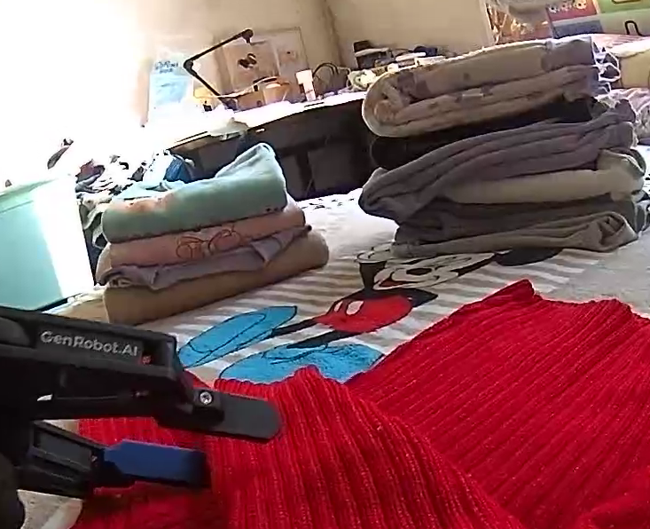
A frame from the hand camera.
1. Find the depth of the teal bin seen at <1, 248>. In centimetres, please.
134.8 centimetres.
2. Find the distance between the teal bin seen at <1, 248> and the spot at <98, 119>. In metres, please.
0.674 metres.
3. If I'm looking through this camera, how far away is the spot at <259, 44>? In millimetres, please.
2224 millimetres.
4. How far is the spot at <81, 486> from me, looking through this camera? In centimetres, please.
25.8 centimetres.
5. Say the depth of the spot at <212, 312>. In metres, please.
0.615 metres.
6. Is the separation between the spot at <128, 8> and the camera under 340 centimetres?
Yes.
